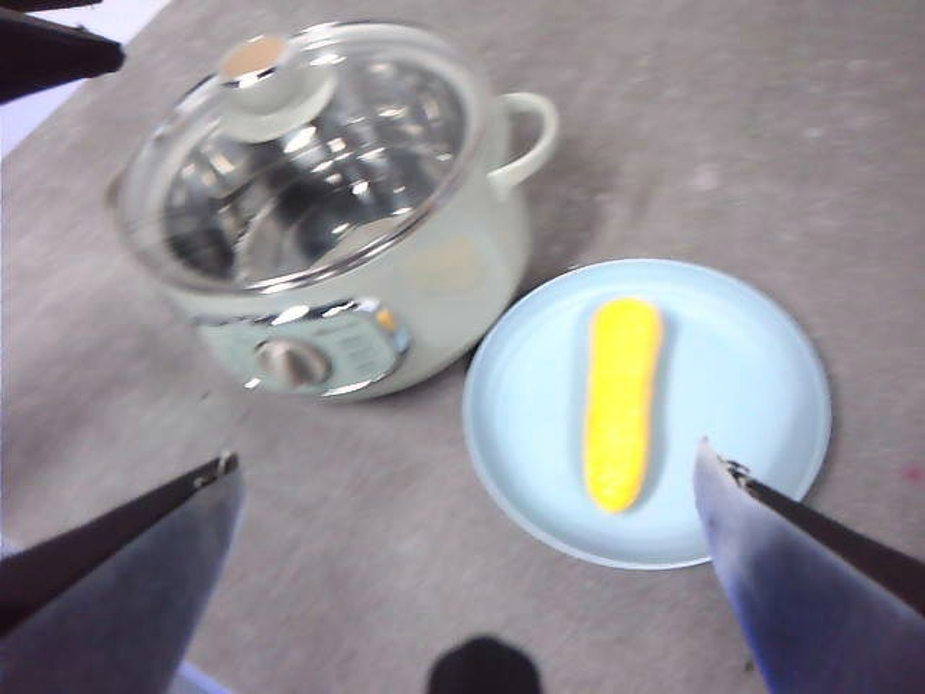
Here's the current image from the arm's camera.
the plate at x=753, y=376 left-right offset from the fingertips: Right 6.5 inches.
the plate at x=753, y=376 ahead of fingertips along the tool axis: 9.4 inches.
